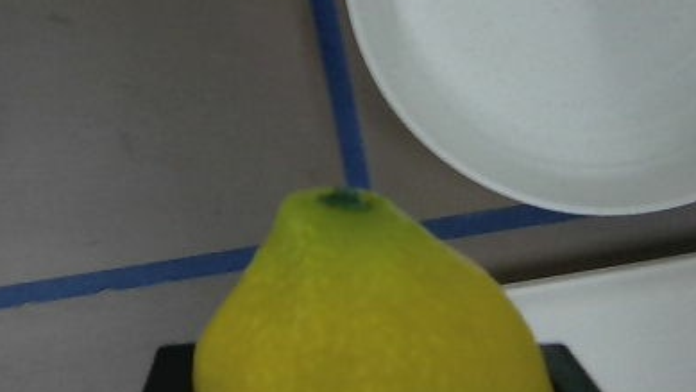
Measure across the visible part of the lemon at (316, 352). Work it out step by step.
Physical size ≈ 5.7 cm
Endpoints: (195, 352), (539, 352)
Size in the image = 539 − 195 = 344 px
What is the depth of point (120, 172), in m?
0.352
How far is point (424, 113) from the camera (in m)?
0.322
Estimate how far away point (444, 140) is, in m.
0.320
